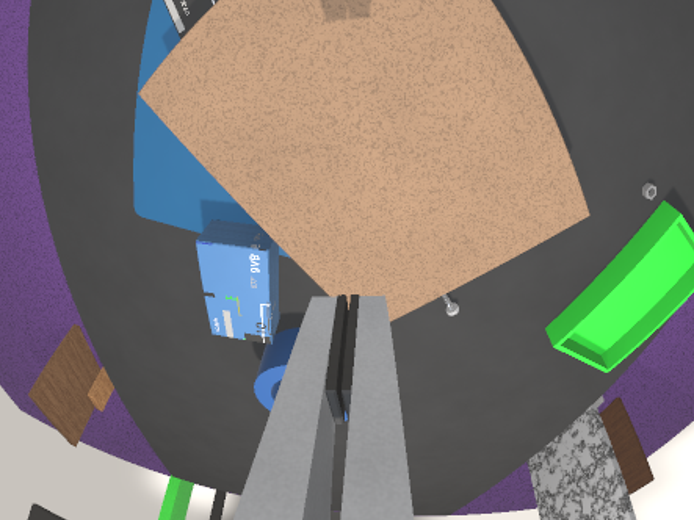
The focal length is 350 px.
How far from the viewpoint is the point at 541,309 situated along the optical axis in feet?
1.002

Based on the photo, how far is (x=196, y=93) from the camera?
6.64 inches

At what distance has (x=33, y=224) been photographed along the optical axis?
1426 mm

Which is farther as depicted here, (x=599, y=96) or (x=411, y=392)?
(x=411, y=392)

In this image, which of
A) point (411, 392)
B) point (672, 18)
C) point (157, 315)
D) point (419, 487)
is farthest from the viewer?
point (419, 487)

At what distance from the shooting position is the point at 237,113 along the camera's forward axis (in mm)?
175

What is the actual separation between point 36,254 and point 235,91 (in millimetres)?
2307

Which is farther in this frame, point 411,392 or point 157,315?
point 411,392

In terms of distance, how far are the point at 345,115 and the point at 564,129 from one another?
0.165m

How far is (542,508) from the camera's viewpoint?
3.291 ft

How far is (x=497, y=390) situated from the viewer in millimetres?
384

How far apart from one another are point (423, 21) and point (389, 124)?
59 millimetres

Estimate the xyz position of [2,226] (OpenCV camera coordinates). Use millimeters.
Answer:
(-2212, -260, 1446)

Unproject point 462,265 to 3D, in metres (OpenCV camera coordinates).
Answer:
(0.076, 0.003, 0.219)

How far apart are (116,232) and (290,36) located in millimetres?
255

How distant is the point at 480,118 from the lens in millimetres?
166

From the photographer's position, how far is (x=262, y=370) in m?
0.315
